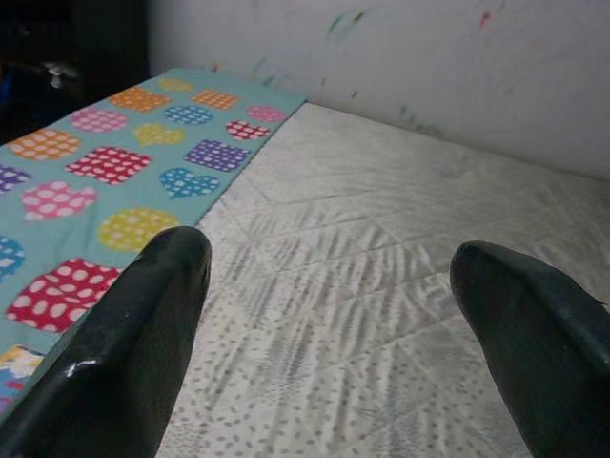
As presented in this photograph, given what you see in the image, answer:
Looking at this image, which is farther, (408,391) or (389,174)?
(389,174)

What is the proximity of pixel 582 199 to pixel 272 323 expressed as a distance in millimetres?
1097

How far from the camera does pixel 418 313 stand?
2.119 feet

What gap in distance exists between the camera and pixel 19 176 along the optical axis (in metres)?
0.727

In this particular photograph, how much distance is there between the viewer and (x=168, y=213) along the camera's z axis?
72.6cm

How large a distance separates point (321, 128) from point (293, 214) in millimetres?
497

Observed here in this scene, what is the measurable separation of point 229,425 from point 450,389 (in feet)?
0.993

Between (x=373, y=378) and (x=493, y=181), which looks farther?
(x=493, y=181)

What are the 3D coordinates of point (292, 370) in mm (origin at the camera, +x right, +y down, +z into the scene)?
(-21, 185, 514)

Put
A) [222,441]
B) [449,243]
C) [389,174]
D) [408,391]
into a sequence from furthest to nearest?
[389,174] → [449,243] → [408,391] → [222,441]

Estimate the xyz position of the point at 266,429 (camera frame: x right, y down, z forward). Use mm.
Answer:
(-48, 229, 446)

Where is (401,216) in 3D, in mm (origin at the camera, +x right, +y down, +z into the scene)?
(213, -33, 884)

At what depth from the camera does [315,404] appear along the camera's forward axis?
0.483 m

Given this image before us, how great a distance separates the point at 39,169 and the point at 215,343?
534 millimetres

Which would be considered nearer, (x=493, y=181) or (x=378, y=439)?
(x=378, y=439)

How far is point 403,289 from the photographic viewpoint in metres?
0.685

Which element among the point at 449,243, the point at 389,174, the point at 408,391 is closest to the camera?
the point at 408,391

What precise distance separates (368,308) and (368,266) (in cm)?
10.5

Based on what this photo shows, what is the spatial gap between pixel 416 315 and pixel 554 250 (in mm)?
484

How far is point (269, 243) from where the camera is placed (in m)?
0.717

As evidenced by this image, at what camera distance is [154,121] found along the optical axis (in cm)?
99.9

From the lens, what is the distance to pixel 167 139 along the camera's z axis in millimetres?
943

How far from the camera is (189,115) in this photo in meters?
1.064
